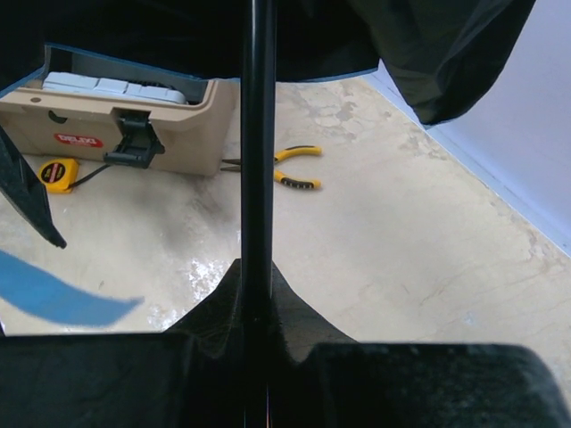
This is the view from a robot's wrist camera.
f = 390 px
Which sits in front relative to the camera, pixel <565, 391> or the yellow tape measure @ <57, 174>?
pixel <565, 391>

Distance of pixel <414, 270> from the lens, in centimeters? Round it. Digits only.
55

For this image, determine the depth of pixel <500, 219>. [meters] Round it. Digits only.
0.59

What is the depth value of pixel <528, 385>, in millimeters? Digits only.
34

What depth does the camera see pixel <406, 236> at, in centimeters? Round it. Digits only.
58

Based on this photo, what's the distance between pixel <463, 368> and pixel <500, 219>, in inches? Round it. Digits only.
25

